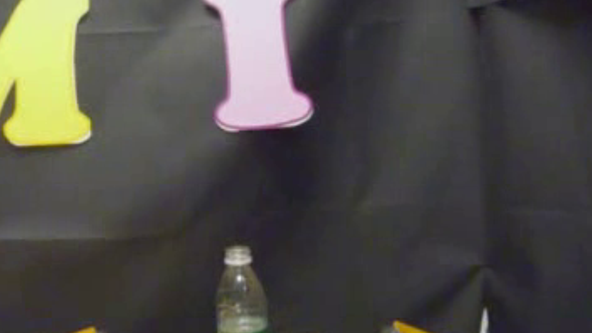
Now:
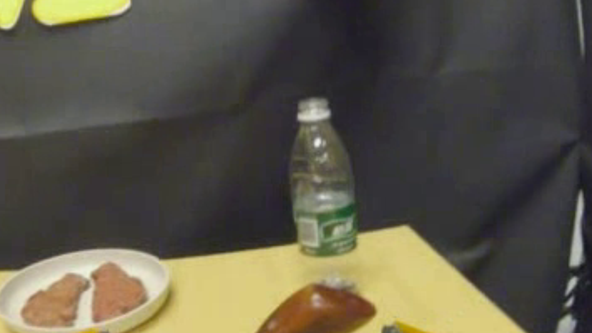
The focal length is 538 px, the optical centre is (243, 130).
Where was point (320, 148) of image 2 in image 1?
[241, 283]
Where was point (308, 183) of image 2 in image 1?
[230, 311]
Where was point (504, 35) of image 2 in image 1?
[420, 172]
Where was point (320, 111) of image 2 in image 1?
[243, 257]
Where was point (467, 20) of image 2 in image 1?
[387, 159]
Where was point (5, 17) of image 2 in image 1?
out of view
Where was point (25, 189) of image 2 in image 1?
out of view
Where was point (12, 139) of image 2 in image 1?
out of view
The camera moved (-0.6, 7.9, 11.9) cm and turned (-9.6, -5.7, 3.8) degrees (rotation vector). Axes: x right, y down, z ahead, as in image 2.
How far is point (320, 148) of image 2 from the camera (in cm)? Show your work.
Match in image 1: (241, 283)
Lens distortion: too large to triangulate
Depth ≈ 50.9 cm
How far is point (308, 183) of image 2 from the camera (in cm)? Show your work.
Match in image 1: (230, 311)
Lens distortion: too large to triangulate
Depth ≈ 51.4 cm
